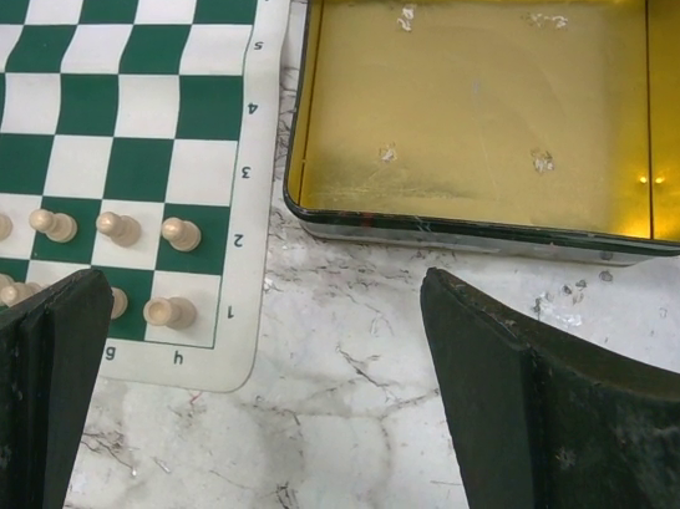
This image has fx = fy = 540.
Along the tool axis, the gold tin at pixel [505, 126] sits beyond the tool tip by 5.1 inches.
The TCP must translate sideways to align with the board at pixel [31, 70], by 5.7 inches to the left.
Relative to my fingers, the gold tin is on my right.
In the gripper's forward direction, the gap from the tips to the board at pixel [31, 70] measures 7.5 inches.
